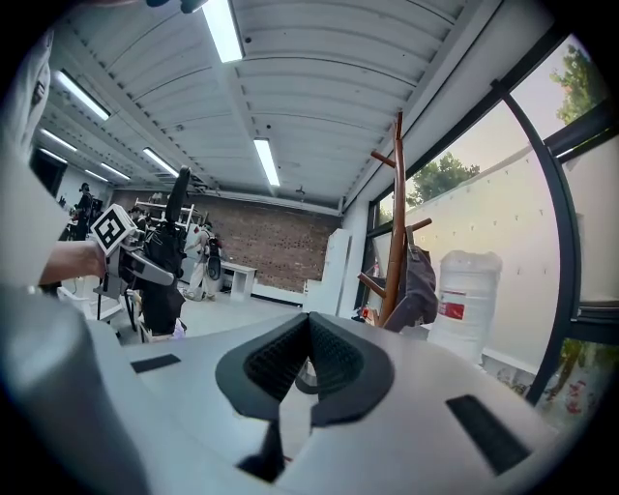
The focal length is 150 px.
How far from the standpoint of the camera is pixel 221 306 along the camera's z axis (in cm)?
241.1

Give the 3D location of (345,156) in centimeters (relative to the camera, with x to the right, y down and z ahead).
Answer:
(55.6, -140.3, 209.6)

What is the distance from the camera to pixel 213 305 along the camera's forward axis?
2.313 meters

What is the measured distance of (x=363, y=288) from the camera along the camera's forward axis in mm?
2580

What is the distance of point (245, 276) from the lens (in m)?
3.246

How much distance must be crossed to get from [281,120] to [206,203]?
138.50 inches

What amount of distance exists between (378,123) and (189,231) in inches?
173.63

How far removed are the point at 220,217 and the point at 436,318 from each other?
15.195ft

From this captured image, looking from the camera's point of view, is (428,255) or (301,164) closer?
(428,255)

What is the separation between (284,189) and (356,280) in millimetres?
2776

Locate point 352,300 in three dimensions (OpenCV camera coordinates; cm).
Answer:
(77.5, 104.5, 256.8)

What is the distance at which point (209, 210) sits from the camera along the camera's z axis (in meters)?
3.732

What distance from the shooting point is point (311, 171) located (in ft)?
8.814

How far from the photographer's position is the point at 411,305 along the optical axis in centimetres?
26.4

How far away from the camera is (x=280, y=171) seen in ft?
9.310

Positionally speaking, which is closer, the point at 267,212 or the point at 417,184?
the point at 417,184

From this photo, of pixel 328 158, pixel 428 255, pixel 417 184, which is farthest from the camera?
pixel 328 158

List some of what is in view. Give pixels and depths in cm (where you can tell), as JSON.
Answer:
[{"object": "water bottle", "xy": [466, 290]}, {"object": "stand", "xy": [397, 222], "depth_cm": 34.8}]
